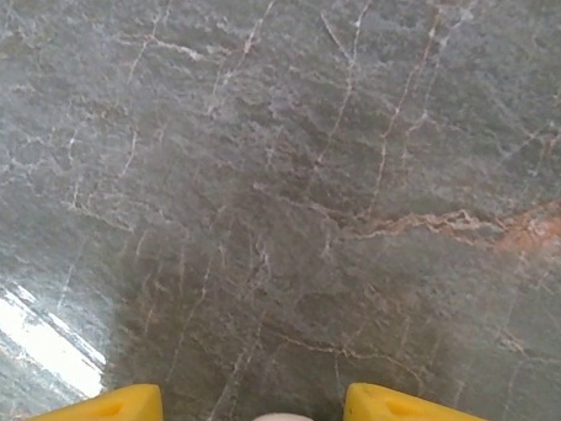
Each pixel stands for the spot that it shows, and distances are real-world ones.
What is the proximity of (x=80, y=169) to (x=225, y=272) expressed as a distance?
33 millimetres

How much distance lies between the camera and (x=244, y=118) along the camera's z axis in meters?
0.086

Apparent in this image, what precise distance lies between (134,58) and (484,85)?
61mm

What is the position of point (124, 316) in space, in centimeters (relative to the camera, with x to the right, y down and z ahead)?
(-3.0, 2.1, 9.1)

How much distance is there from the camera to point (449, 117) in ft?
0.282

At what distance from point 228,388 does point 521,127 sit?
72mm

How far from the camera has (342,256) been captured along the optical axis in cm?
8.9

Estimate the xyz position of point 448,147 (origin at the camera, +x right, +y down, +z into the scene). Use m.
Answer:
(0.029, -0.011, 0.087)

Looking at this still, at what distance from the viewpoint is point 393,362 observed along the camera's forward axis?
0.300 ft

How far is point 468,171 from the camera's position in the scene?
0.087 m

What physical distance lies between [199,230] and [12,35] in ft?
0.162

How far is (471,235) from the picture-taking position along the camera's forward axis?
0.088 meters

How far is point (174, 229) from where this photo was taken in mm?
89

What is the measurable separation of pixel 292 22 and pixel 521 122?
0.043 metres

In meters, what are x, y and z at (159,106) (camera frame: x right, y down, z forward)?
(-0.022, -0.019, 0.086)

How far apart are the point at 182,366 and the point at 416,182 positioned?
5.6cm

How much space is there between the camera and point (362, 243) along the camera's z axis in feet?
0.291

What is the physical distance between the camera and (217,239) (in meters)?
0.089
